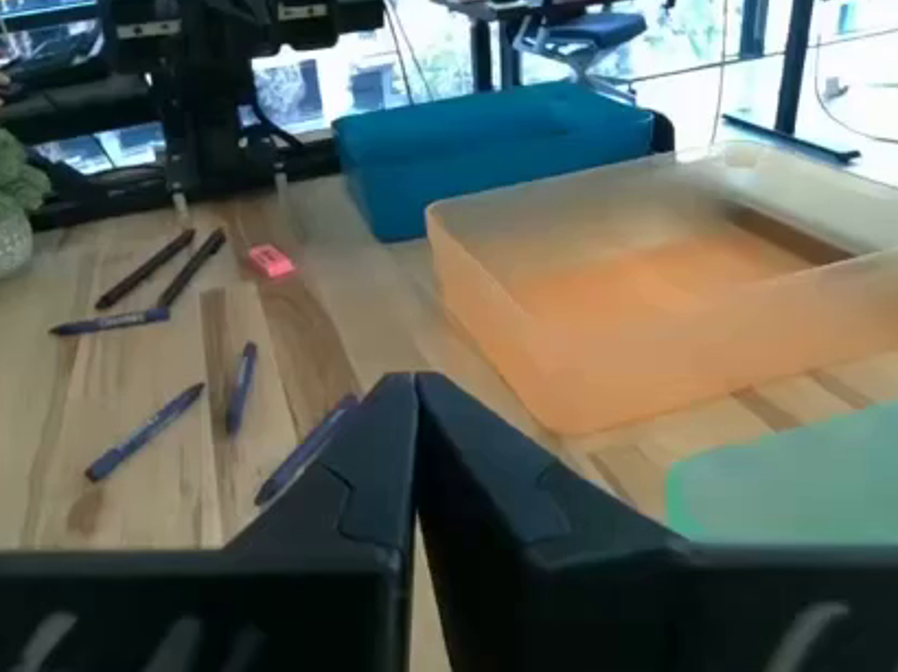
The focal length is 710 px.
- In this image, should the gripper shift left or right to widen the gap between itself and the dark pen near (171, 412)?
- Right.
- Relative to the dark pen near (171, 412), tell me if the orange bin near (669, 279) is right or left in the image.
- Right.
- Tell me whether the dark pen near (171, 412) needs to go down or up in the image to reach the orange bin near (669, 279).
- Up.
